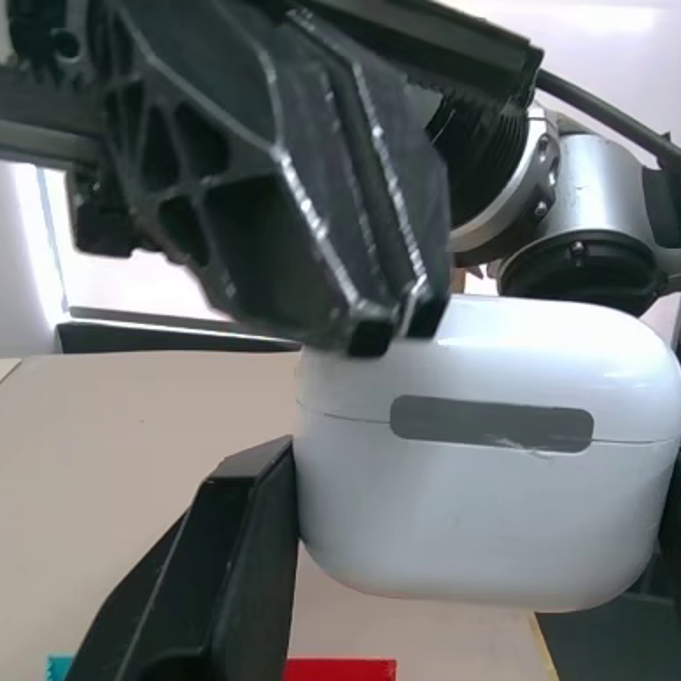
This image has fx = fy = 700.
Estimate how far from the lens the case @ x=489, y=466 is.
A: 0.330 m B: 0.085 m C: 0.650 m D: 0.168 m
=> B
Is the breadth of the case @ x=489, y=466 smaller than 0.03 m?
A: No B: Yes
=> A
